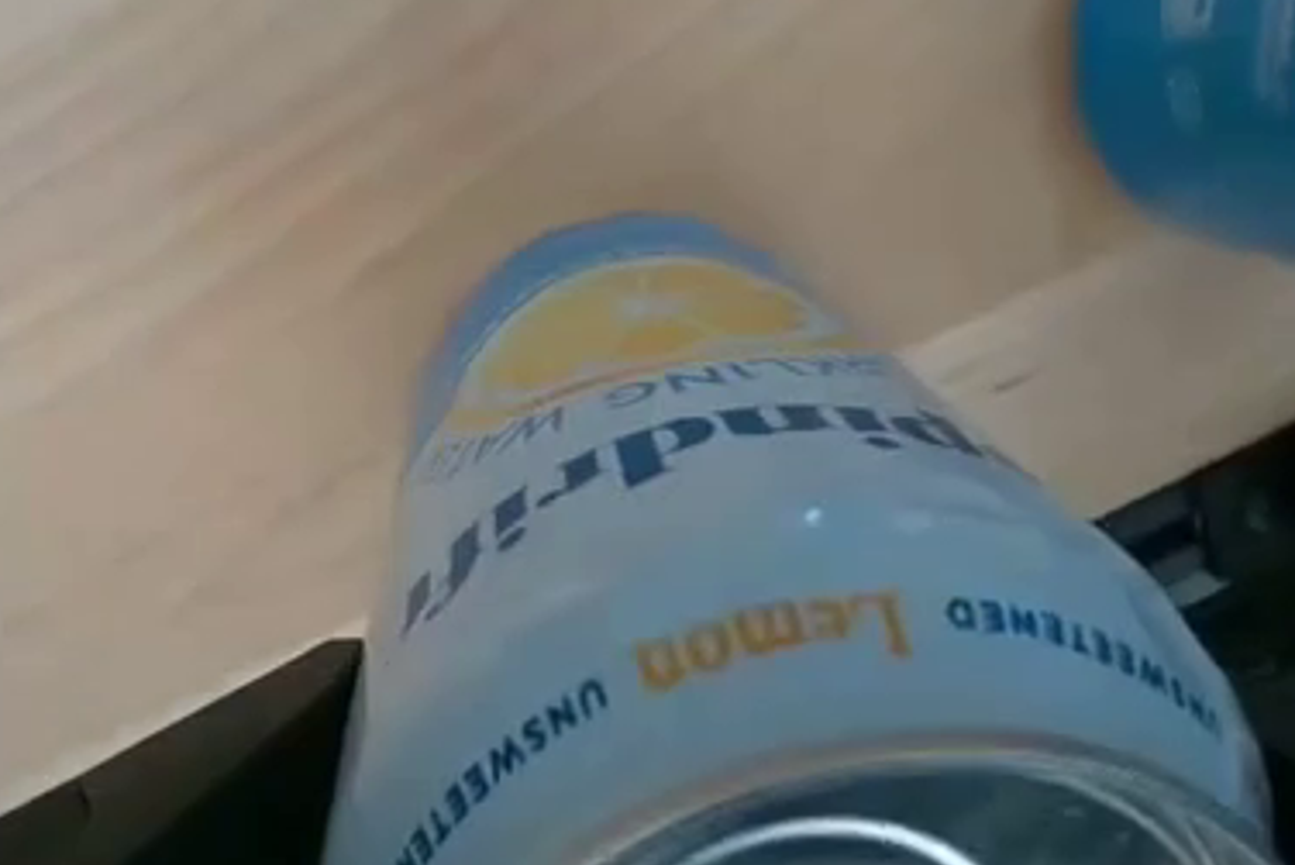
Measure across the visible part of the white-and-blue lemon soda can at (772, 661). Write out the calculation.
True size ≈ 5.7 cm
Edges: (366, 661), (1210, 661)
Size in pixels = 1210 − 366 = 844 px
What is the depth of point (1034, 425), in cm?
18.5
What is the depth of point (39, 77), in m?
0.146
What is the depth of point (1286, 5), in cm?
11.6
